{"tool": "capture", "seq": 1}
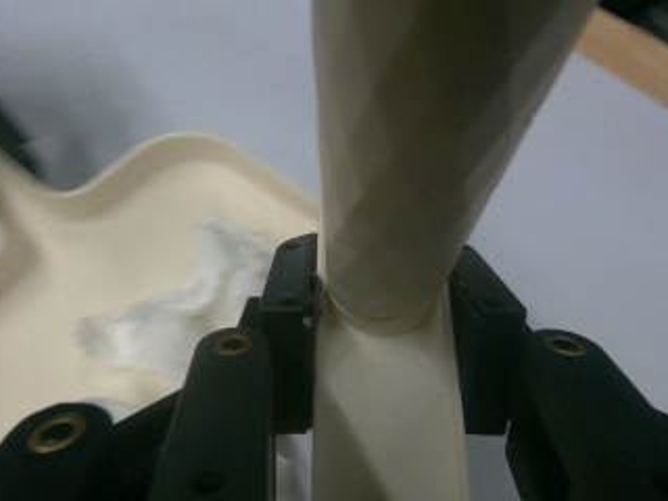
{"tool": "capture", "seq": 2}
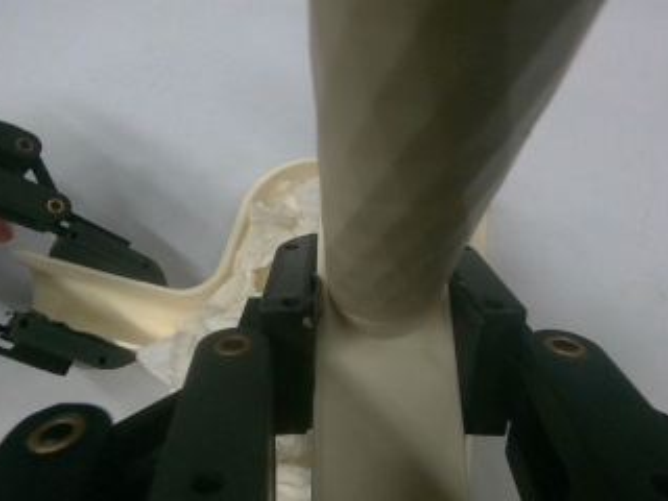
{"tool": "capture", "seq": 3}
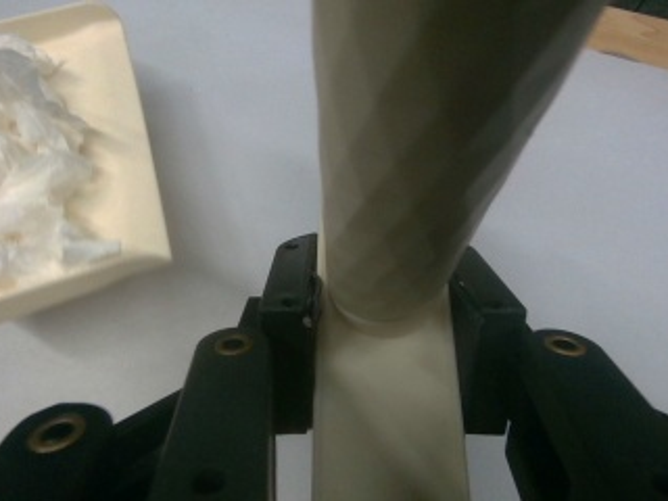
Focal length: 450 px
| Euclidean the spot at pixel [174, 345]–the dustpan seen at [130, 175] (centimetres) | 7.8 |
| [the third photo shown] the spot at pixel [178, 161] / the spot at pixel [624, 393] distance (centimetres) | 24.9 |
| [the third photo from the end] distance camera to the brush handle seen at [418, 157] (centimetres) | 4.7 |
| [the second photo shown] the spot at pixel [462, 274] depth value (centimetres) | 9.0 |
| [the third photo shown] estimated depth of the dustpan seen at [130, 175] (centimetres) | 19.7 |
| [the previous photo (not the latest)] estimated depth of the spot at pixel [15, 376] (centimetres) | 19.2 |
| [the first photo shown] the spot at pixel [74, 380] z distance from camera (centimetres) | 18.0 |
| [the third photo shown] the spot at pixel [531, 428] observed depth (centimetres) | 6.8 |
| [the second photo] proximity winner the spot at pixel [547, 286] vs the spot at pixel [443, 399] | spot at pixel [443, 399] |
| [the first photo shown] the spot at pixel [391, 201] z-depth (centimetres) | 5.4 |
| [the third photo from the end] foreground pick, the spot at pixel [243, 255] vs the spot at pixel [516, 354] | spot at pixel [516, 354] |
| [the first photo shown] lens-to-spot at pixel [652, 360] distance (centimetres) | 19.0 |
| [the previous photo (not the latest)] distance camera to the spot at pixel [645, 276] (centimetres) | 18.5 |
